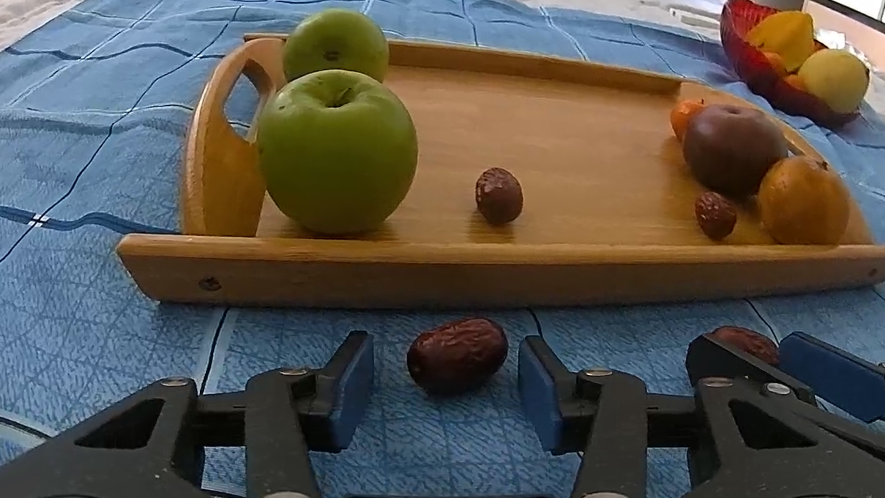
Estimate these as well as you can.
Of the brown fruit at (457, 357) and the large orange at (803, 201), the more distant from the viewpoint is the large orange.
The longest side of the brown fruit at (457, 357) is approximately 29 mm.
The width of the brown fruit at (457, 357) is 21 mm.
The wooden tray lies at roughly 243 mm from the camera.
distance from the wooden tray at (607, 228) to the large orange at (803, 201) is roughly 103 mm
